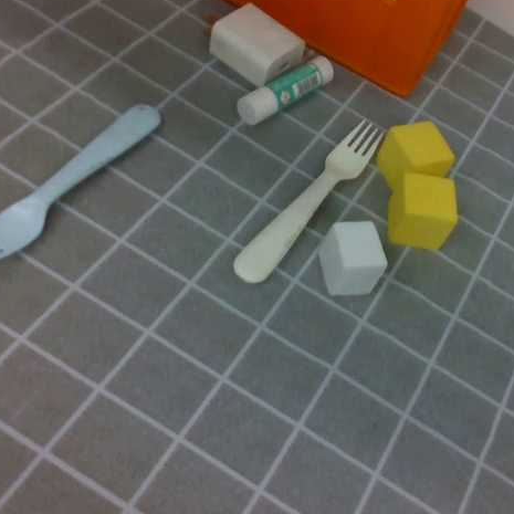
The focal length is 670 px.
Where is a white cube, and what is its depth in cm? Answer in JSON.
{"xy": [354, 258], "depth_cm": 37.9}
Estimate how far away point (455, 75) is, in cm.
55.6
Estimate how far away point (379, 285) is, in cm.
41.8
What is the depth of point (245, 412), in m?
0.351
